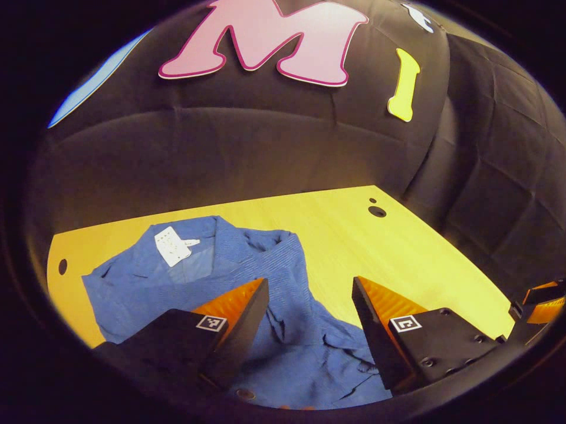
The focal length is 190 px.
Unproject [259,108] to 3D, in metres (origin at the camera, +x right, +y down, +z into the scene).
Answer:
(-0.048, -0.203, 0.280)

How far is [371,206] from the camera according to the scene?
17.74 inches

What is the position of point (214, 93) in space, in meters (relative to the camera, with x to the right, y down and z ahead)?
(-0.118, -0.212, 0.232)

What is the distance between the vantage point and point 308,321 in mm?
206

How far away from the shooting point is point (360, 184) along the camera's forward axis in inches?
19.73

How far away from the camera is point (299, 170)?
41.8cm

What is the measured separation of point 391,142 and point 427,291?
0.41 m

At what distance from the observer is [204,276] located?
26.3 centimetres

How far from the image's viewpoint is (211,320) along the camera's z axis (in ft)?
0.24

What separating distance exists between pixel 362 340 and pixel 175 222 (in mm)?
393

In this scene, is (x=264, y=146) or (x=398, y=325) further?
(x=264, y=146)

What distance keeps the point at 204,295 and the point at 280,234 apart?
0.18m

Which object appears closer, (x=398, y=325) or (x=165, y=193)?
(x=398, y=325)

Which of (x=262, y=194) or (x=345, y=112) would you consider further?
(x=262, y=194)

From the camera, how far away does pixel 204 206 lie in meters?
0.39

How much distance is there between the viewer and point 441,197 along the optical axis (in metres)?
0.50

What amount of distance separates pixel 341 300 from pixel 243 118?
1.207 ft
